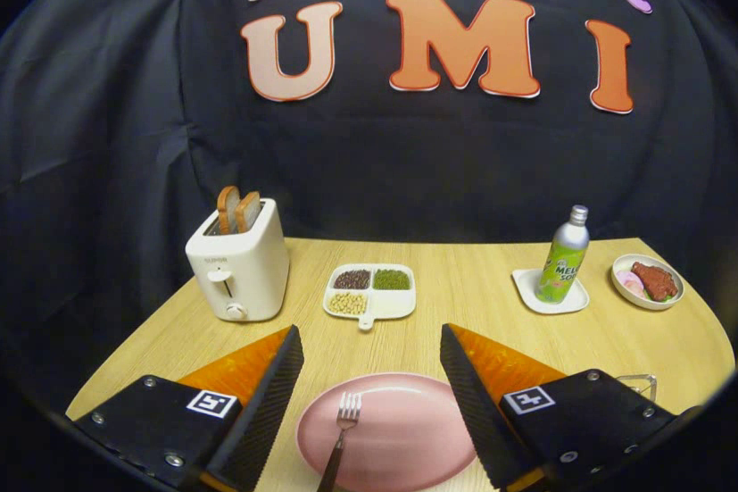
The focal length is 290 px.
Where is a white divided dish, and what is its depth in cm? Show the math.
Pixel: (389, 301)
Edges: (324, 296), (415, 296)
Span in pixels = 415 - 324 = 91 px
Actual span ~ 16.2 cm
Depth = focal length * actual span / span in pixels = 290 * 16.2 / 91 = 51.6 cm
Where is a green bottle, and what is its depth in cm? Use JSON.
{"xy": [572, 237], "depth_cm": 37.2}
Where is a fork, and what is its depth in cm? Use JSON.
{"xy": [350, 399], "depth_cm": 28.3}
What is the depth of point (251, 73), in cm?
66.6
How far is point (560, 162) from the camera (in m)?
0.606
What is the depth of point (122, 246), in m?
0.652
